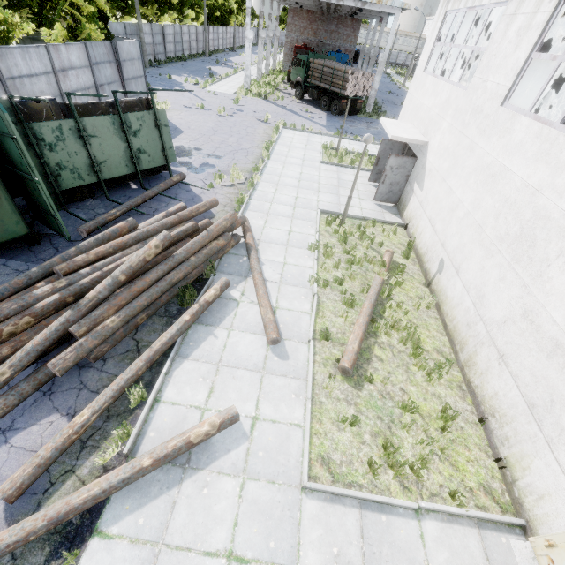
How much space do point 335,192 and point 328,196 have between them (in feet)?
2.11

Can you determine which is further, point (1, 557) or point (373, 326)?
point (373, 326)

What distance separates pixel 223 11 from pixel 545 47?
74.1 metres

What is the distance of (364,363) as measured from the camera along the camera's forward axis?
22.4 ft

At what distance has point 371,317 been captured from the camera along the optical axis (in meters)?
7.74

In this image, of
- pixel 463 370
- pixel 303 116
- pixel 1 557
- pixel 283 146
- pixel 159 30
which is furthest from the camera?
pixel 159 30

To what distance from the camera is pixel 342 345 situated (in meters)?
7.13

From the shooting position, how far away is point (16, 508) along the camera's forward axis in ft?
13.7

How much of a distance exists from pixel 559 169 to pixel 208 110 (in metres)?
23.0

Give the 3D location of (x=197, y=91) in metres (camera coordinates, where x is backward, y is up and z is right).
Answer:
(-26.67, 18.05, -8.04)

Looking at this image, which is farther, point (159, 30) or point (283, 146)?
point (159, 30)

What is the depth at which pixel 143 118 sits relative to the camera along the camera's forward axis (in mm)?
10859

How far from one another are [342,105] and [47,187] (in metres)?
24.8

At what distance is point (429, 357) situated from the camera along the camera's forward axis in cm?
721

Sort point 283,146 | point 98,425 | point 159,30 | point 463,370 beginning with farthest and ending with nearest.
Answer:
point 159,30 > point 283,146 > point 463,370 > point 98,425

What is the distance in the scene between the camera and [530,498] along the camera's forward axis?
475 centimetres

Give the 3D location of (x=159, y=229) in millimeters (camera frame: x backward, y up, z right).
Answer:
(-8383, 1559, -3654)

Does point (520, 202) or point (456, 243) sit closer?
point (520, 202)

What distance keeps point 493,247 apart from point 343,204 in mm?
7310

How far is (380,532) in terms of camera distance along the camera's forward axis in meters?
4.52

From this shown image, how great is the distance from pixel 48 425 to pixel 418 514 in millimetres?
6572

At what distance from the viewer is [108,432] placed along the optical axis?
199 inches

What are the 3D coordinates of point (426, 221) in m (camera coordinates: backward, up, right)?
(-10.21, 2.22, 5.22)
